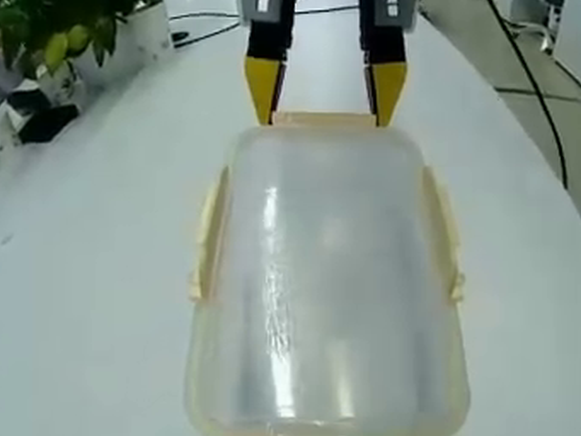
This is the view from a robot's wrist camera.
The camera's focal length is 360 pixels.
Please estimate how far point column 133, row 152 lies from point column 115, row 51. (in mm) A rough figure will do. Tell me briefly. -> Approximately 287 mm.
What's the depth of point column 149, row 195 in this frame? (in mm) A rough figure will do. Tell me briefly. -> Looks like 327 mm.
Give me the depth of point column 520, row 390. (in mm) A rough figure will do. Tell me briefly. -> 162 mm or so.
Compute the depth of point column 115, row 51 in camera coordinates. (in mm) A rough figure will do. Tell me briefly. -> 525 mm, roughly.
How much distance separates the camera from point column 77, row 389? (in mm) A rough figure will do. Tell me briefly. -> About 208 mm from the camera.
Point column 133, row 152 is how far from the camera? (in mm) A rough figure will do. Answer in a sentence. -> Its depth is about 386 mm.
